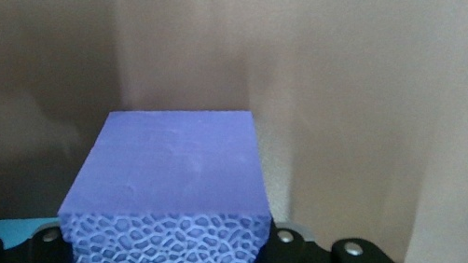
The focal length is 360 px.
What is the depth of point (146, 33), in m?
0.140
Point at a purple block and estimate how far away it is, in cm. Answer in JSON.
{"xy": [164, 214], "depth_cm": 9.8}
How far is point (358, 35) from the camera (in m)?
0.141
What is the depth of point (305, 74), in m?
0.147
